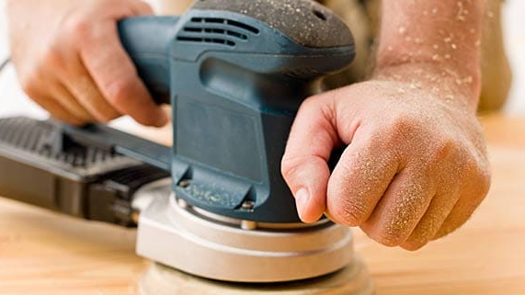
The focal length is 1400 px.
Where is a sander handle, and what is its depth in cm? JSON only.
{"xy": [150, 51], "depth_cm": 81.6}
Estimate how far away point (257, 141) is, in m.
0.737
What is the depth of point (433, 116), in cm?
68.8
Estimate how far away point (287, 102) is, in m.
0.735
